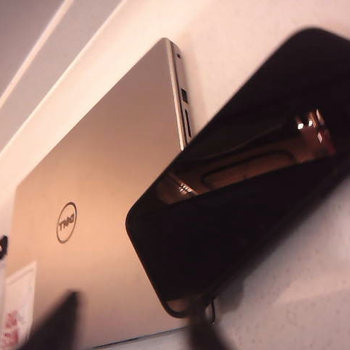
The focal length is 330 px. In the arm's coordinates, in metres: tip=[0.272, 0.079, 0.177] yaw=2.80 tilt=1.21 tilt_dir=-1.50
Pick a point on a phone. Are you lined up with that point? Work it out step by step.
Phone: at (242, 176)
Where the gripper would land if lowered straight down: (303, 324)
Error right in the picture ≈ -0.010 m
Error up in the picture ≈ 0.073 m
Picture right, in the arm's axes = (cos(yaw), sin(yaw)) = (cos(2.80), sin(2.80)) = (-0.942, 0.335)
Picture up, in the arm's axes = (-sin(yaw), cos(yaw)) = (-0.335, -0.942)
Move = error right * picture right + error up * picture up = -0.010 * (-0.942, 0.335) + 0.073 * (-0.335, -0.942) = (-0.015, -0.072) m
New position = tip + move = (0.272, 0.079) + (-0.015, -0.072) = (0.257, 0.007) m
Distance to move = sqrt((-0.015)^2 + (-0.072)^2) = 0.074 m
Lined up (within 0.02 m)? 0.074 >= 0.02, so no
